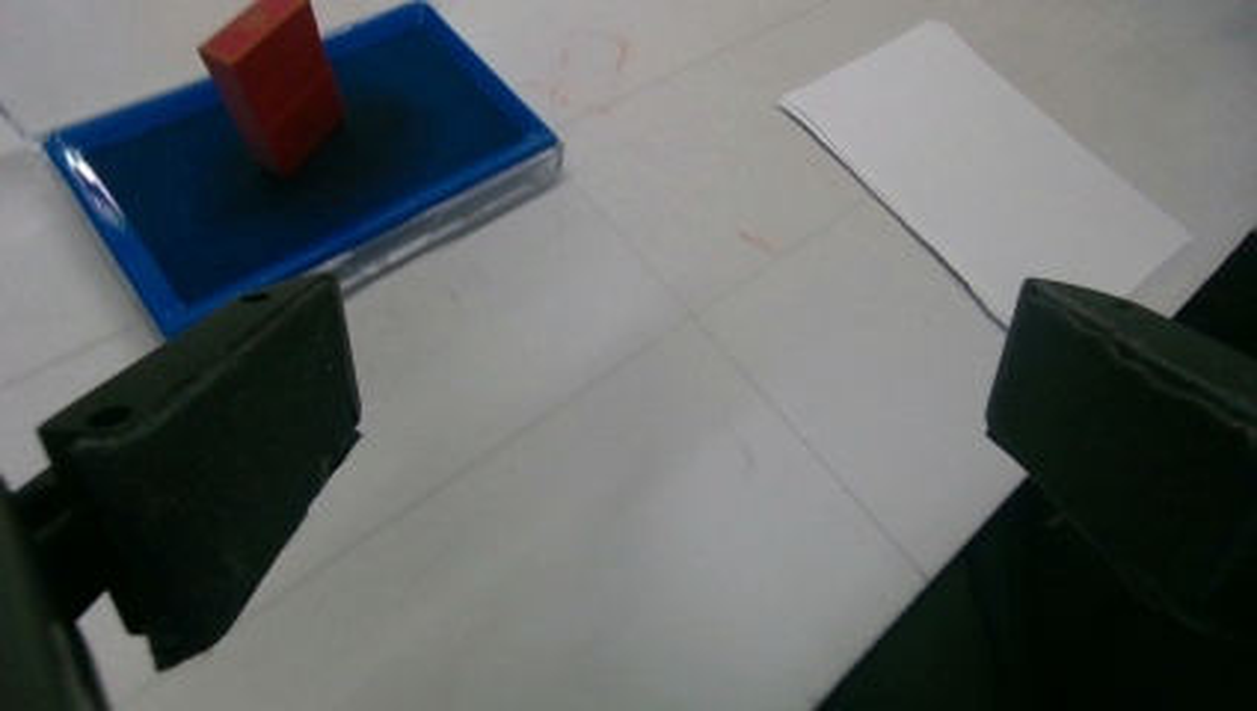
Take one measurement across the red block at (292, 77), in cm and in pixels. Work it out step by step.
Real size ≈ 3.2 cm
Opposite edges: (230, 109), (328, 60)
Size in pixels = √((328 - 230)² + (109 - 60)²) = 110 px
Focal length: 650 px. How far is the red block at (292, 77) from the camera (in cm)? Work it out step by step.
Distance from the camera = focal length × real size / size in pixels = 650 × 3.2 / 110 = 18.9 cm
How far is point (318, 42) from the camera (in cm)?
18.6
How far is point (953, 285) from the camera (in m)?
0.238
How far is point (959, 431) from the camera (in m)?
0.211
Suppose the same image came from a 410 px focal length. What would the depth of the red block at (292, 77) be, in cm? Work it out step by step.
Distance from the camera = focal length × real size / size in pixels = 410 × 3.2 / 110 = 11.9 cm
